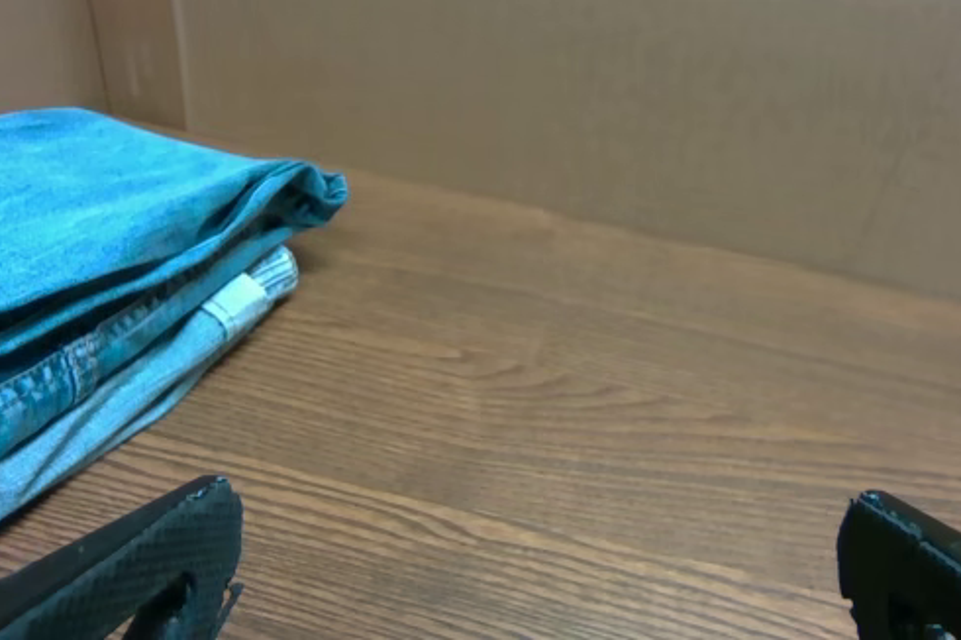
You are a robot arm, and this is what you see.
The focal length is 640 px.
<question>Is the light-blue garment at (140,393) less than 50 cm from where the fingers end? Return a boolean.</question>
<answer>True</answer>
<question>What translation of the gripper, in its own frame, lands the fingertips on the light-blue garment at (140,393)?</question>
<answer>Left by 19.5 cm, down by 10.7 cm, forward by 17.9 cm</answer>
